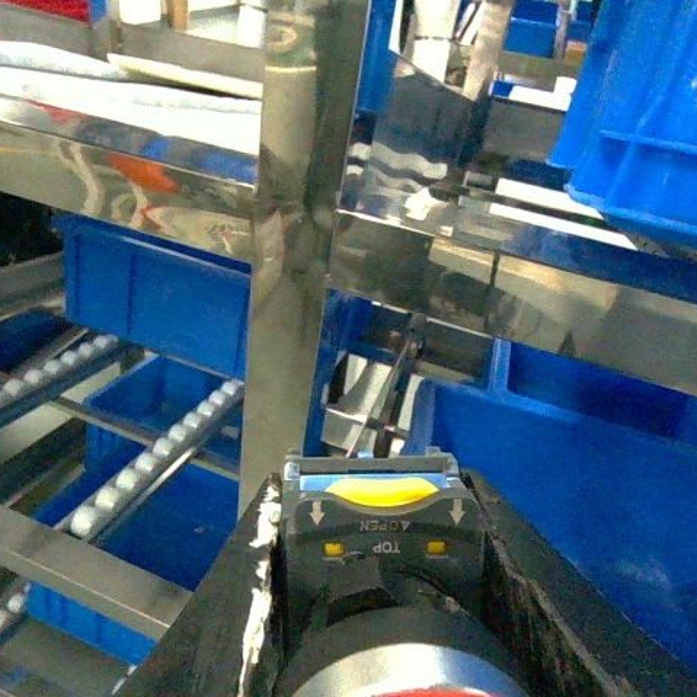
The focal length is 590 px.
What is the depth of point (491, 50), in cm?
79.2
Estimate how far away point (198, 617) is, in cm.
6.7
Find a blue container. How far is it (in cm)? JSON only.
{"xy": [169, 300], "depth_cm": 86.6}
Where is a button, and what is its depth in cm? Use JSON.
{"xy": [367, 492], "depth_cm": 8.6}
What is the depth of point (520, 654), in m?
0.073
